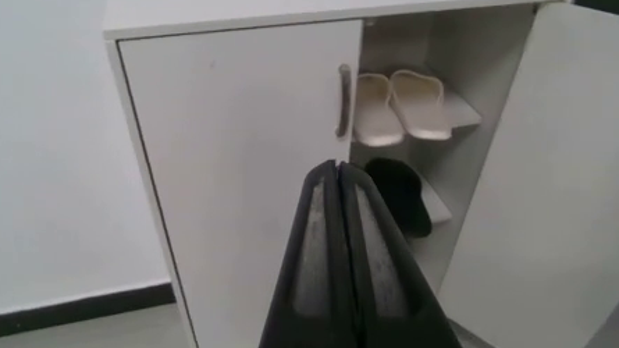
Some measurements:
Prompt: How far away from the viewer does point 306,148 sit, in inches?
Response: I'd estimate 20.9 inches.

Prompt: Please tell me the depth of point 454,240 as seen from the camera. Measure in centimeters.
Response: The camera is 80.1 centimeters from point 454,240.

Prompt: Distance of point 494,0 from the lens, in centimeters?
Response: 48.1 centimeters from the camera.

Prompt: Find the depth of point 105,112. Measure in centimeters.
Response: 71.2 centimeters, roughly.

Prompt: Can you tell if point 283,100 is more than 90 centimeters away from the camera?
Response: no

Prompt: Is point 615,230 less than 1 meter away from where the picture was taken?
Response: yes

